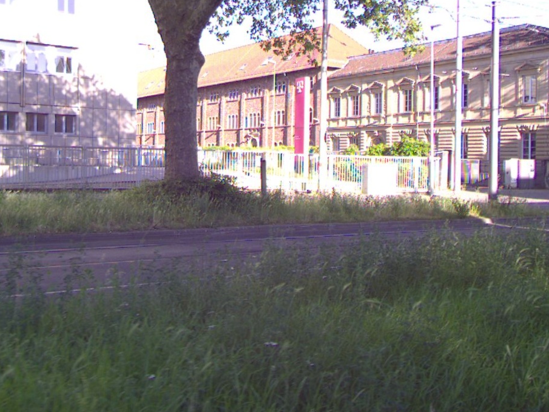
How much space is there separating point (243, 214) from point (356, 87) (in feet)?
164

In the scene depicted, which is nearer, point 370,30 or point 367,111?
point 370,30

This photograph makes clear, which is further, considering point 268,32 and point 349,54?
point 349,54

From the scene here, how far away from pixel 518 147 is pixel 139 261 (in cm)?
4618

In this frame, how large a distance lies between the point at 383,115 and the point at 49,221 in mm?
50702

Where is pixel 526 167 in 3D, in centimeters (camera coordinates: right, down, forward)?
(1752, -280, 4619)

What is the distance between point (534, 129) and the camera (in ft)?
158

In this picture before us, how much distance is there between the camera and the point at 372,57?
204ft

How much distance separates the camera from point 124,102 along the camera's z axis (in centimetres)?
4869

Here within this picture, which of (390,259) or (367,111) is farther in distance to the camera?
(367,111)

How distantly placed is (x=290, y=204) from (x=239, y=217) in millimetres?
2426

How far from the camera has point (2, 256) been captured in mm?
8306

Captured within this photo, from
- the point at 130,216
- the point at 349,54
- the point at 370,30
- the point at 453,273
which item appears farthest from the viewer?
the point at 349,54

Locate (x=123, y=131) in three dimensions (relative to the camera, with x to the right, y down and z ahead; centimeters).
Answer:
(-1271, -601, 4886)

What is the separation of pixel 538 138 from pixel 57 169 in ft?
117

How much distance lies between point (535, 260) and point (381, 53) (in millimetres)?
58530

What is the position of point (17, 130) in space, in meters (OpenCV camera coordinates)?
(-19.64, -5.48, 43.08)

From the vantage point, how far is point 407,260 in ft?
18.9

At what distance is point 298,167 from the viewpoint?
123ft

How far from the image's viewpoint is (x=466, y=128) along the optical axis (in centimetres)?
5222

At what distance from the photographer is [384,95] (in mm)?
58561

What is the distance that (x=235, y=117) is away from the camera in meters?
76.9

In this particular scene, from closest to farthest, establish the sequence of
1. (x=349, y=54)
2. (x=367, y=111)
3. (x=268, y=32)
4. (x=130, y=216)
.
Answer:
(x=130, y=216) → (x=268, y=32) → (x=367, y=111) → (x=349, y=54)
